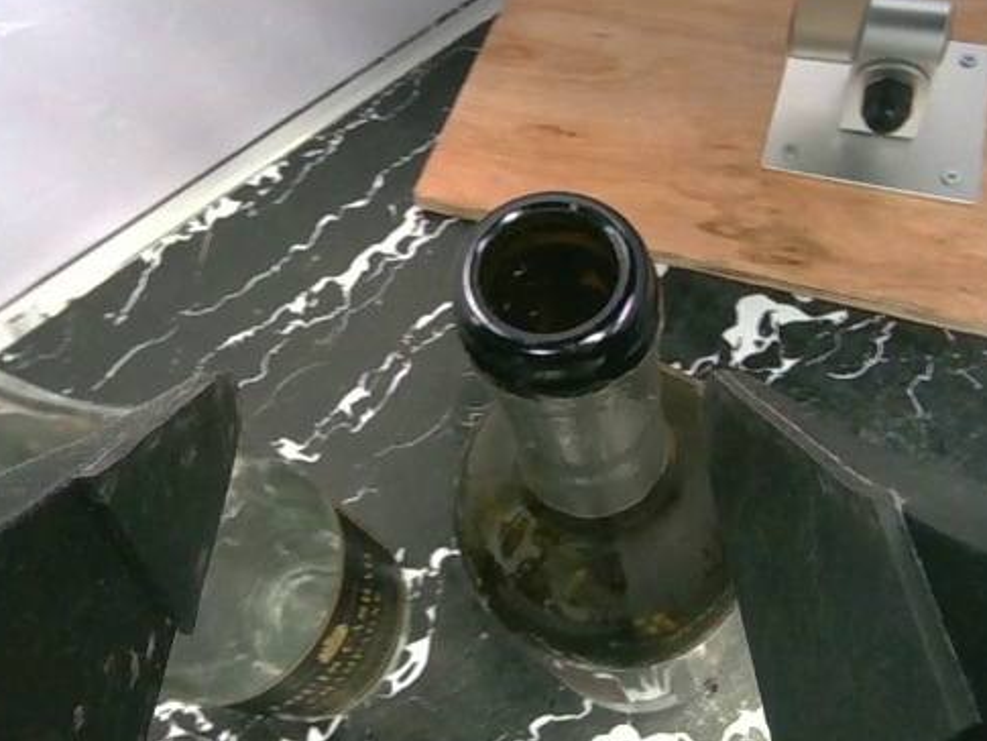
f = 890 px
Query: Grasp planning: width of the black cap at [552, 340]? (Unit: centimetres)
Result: roughly 2.7 cm
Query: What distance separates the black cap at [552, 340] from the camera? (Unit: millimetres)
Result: roughly 114 mm
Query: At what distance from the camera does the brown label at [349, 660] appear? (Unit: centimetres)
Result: roughly 31.1 cm
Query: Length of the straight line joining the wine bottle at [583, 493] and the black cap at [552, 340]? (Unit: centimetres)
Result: roughly 5.4 cm
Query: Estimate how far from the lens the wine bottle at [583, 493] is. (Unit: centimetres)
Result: roughly 15.7 cm
